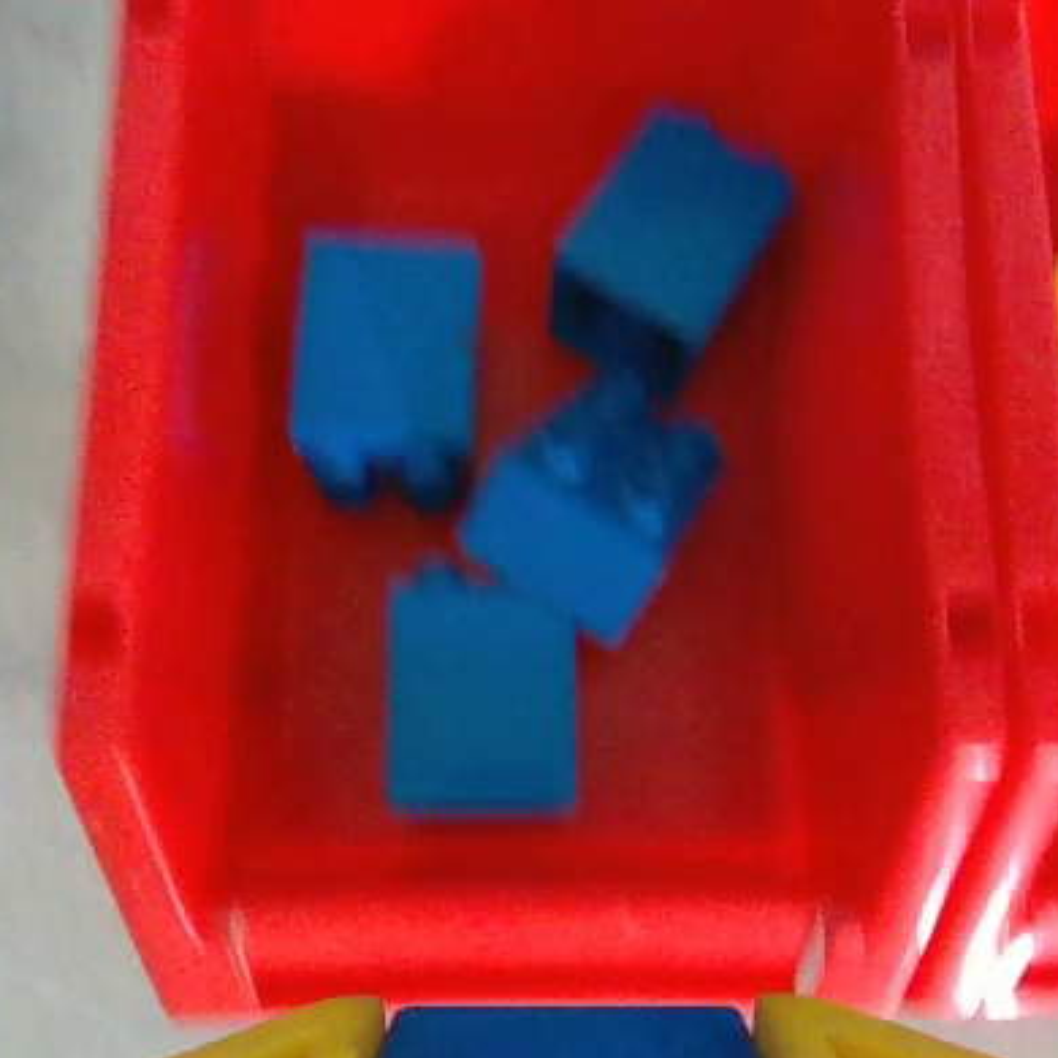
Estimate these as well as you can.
Q: If you flipped this picture across its vertical axis, on which side of the blue lego at x=663, y=245 would the blue brick at x=481, y=663 be: right or left?
A: Right.
Q: If someone pokes the left side of the blue lego at x=663, y=245 from the camera's perspective, does it slide farther or closer with respect to the blue brick at x=481, y=663?
A: Farther.
